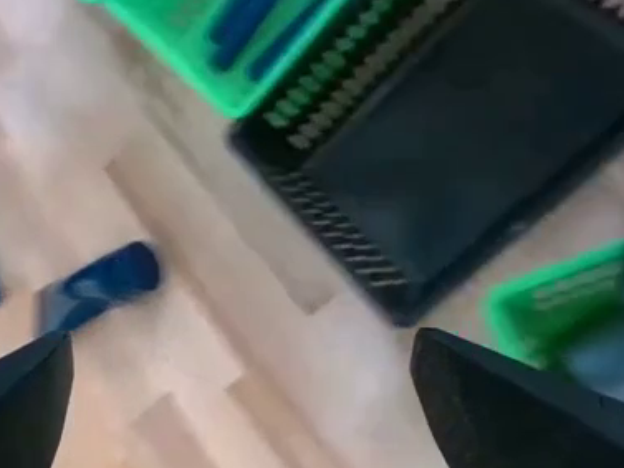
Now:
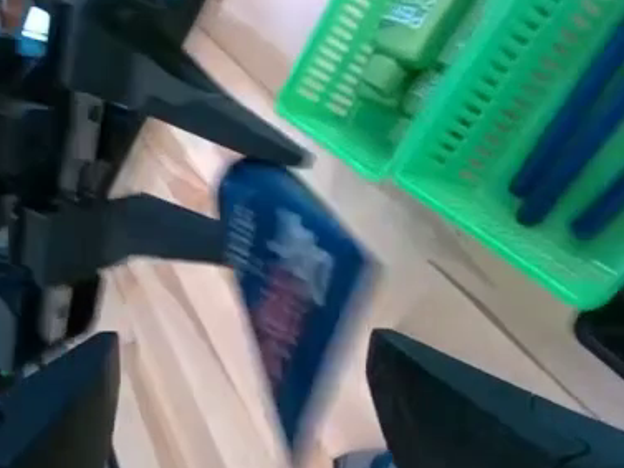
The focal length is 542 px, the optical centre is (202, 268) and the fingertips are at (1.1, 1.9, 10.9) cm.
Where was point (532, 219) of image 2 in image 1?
[225, 63]
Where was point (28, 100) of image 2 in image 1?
out of view
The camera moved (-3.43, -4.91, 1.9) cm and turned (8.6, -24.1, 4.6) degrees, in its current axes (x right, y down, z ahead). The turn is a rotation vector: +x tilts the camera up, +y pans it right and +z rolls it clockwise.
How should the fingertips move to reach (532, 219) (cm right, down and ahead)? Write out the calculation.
In image 1: (225, 63)
Lens distortion: small
Without the rotation = (225, 63) rotated by (-8.6, 24.1, -4.6) degrees = (450, 125)
Disparity in y = 125 - 219 = -94 px
Pixels from centre = 125 - 268 = -143 px
Depth = (focal length * move down - pixels from centre * move ahead) / disparity = (542 * (-4.91) - (-143) * 1.9) / (-94) = (-2661.22 - (-271.7)) / (-94) = -2389.52 / (-94) = 25.4 cm
Right of the camera: about 15.7 cm
Down from the camera: about -2.3 cm
Offset = (right, down, depth) - fingertips = (15.7, -2.3, 25.4) - (1.1, 1.9, 10.9) = (14.6, -4.2, 14.5) cm
If I closed now, would that point be between the fingertips? no
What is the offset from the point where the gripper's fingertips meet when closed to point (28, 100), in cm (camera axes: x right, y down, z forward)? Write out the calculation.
In image 1: out of view, so can't triangulate
Depth by eye: about 18.4 cm
Right of the camera = (x - centre x) * depth / focal length = (28 - 202) * 18.4 / 542 = -5.9 cm
Down from the camera = (y - centre y) * depth / focal length = (100 - 268) * 18.4 / 542 = -5.7 cm
Offset = (right, down, depth) - fingertips = (-5.9, -5.7, 18.4) - (1.1, 1.9, 10.9) = (-7.0, -7.6, 7.5) cm
If I closed now, would that point be between the fingertips? no
